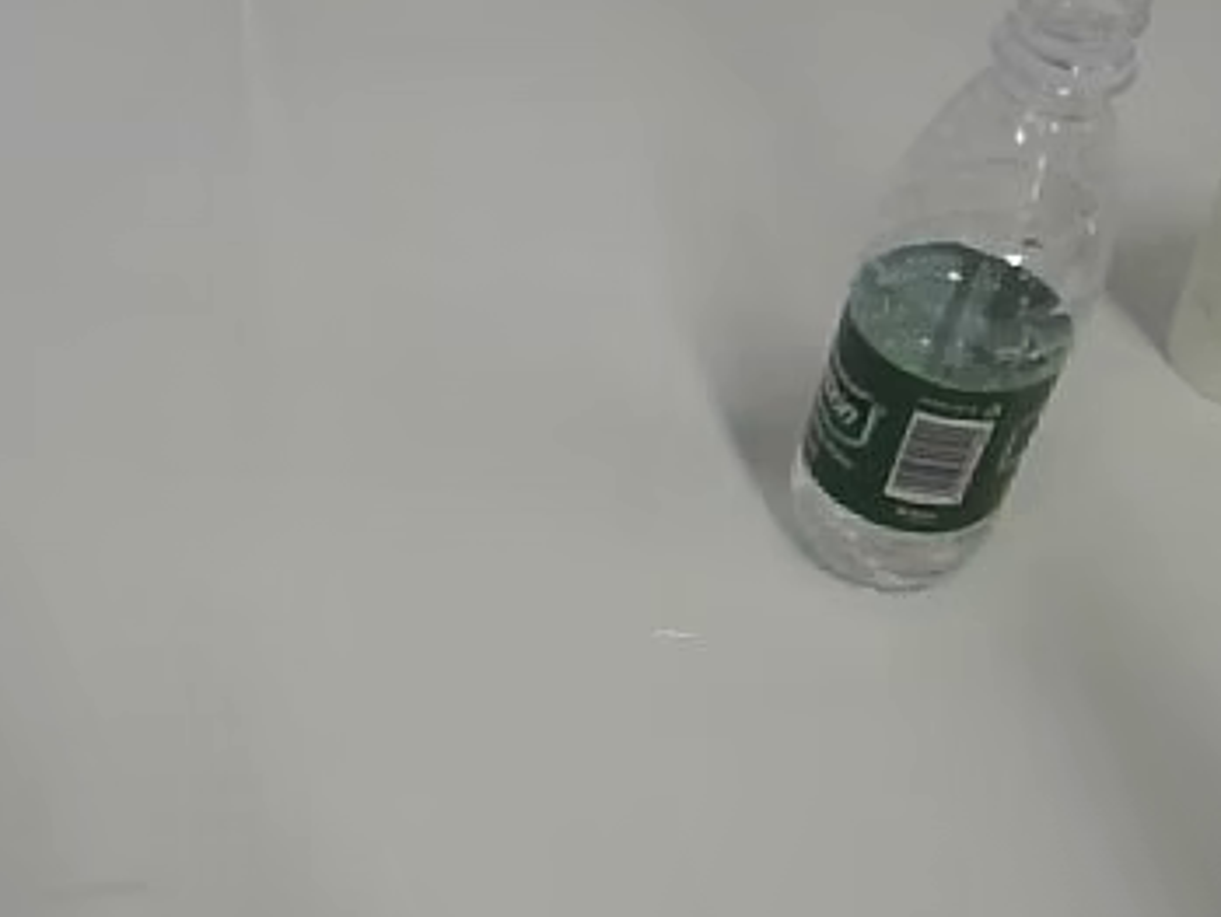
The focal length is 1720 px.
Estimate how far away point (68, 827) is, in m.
0.39
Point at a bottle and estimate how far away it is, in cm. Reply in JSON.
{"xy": [981, 281], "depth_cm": 38.5}
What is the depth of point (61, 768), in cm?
40.0
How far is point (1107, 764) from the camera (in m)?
0.44
